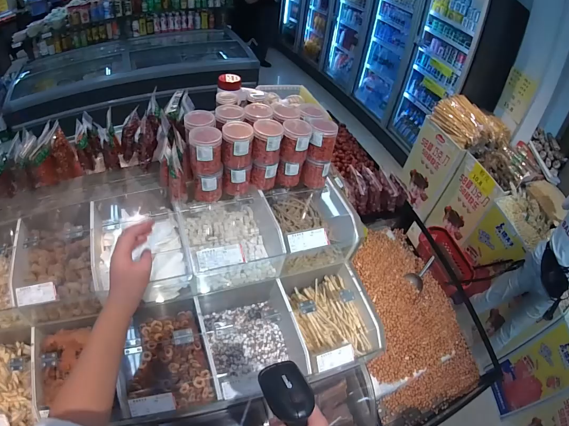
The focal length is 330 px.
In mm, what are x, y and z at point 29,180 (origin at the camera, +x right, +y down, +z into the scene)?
(-620, -104, 625)

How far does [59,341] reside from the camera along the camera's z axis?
562 millimetres

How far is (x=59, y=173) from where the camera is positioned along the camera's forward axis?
0.69 metres

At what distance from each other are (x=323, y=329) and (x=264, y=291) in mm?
182

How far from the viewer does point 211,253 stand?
63.2 centimetres

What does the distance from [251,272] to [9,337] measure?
643 mm

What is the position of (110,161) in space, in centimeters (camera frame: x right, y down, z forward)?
(-40.6, -13.4, 69.0)

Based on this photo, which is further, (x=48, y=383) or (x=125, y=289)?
(x=48, y=383)

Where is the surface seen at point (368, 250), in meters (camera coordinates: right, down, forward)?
(0.325, 0.132, 1.209)

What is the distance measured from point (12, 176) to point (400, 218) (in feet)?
4.72

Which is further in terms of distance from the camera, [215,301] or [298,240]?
[215,301]

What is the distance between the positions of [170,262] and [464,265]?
6.427 ft

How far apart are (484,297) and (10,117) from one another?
3.58 meters

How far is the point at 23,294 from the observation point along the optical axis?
479 millimetres

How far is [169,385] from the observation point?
23.29 inches

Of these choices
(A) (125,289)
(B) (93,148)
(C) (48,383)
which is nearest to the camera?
(A) (125,289)

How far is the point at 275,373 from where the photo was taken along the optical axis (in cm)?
42.9

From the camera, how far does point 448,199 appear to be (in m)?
2.31

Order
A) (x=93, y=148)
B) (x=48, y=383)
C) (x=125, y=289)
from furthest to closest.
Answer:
(x=93, y=148)
(x=48, y=383)
(x=125, y=289)

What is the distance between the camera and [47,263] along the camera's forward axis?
2.012ft

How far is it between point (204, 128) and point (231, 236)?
0.931 ft

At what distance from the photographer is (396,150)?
2.96 m
